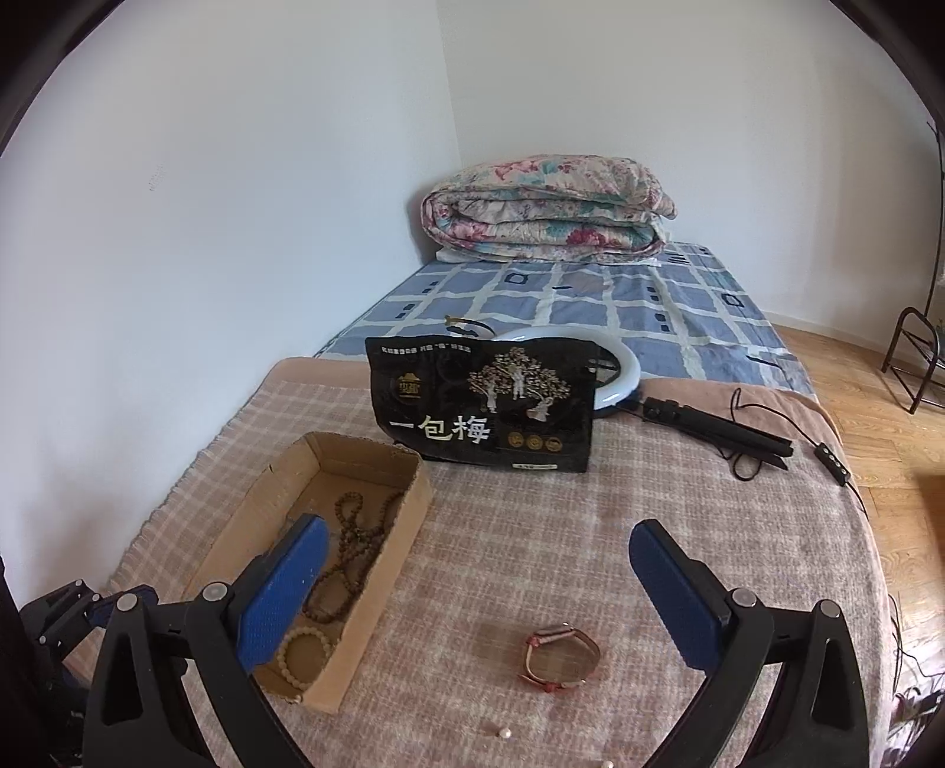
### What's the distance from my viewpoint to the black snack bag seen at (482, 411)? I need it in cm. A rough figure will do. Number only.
37

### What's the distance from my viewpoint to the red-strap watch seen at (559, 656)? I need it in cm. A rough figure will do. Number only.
24

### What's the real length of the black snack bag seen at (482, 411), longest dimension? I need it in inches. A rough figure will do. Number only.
9

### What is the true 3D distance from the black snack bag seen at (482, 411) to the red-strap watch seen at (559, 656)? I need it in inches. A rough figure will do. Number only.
10

